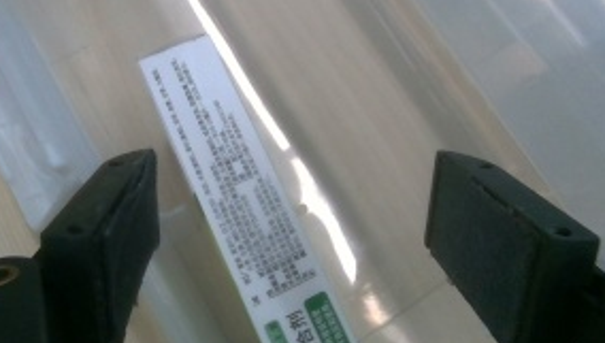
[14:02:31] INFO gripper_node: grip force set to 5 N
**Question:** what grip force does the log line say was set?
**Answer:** the grip force was set to 5 N.

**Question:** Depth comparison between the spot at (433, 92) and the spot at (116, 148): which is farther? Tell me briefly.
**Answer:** The spot at (433, 92), I'd say.

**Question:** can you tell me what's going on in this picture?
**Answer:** a gripper with dark fingers is looking down at a long, narrow white item covered in small printed text, with a green part at its lower end. around it there's clear, shiny plastic over a pale surface. the picture is a bit blurry and there are bright reflections on the plastic.

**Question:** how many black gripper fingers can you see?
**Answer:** two fingers

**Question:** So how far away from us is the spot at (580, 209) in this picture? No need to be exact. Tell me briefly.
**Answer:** About 28 centimeters.

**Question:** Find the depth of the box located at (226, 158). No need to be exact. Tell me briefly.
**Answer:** 15 centimeters, roughly.

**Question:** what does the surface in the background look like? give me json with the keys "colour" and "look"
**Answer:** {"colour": "pale beige", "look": "light and wood-like, seen through clear shiny plastic"}

